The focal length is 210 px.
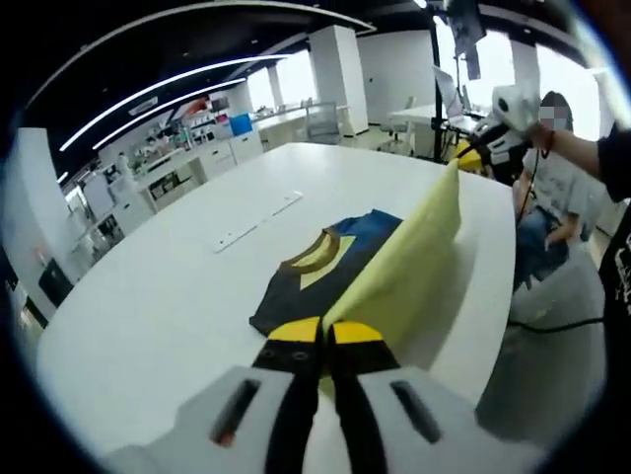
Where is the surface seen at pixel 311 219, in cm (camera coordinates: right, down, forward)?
(-3.0, -3.3, 50.7)

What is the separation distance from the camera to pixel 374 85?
151.90 inches

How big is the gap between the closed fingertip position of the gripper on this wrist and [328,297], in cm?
20.1

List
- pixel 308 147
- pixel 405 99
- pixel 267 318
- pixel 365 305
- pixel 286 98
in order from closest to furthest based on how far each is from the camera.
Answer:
pixel 365 305, pixel 267 318, pixel 308 147, pixel 405 99, pixel 286 98

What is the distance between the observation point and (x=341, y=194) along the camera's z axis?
58.2 cm

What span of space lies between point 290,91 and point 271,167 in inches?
210.75

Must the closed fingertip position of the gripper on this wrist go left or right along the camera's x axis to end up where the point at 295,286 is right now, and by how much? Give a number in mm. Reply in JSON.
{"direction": "left", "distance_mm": 45}

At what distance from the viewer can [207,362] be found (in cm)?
24.5

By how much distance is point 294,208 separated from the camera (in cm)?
55.9

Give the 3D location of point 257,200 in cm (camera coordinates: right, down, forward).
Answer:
(-21.0, -10.3, 63.8)

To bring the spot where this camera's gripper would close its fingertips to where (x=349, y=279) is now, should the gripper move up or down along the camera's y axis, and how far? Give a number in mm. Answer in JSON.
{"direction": "down", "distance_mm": 27}

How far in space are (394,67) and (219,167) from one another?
416.1 centimetres

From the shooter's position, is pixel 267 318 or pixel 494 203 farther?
pixel 494 203

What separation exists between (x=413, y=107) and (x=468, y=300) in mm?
3466

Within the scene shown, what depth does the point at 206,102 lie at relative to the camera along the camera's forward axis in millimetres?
4606

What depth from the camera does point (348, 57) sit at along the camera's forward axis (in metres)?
3.091

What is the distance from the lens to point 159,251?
0.513 m

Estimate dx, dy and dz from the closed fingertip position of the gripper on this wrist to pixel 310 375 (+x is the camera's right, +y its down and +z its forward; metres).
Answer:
(-0.002, 0.002, -0.060)

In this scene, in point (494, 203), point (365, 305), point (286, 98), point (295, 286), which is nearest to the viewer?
point (365, 305)

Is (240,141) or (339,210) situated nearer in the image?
(339,210)

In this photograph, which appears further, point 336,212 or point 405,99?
point 405,99

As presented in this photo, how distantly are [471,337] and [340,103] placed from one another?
443.6 cm

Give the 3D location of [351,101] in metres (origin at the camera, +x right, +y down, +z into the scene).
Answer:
(0.574, -2.707, 3.636)

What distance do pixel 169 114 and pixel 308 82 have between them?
159.53 inches

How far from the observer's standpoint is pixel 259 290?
35.5 cm

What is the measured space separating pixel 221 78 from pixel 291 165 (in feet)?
21.380

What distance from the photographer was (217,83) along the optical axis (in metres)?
4.597
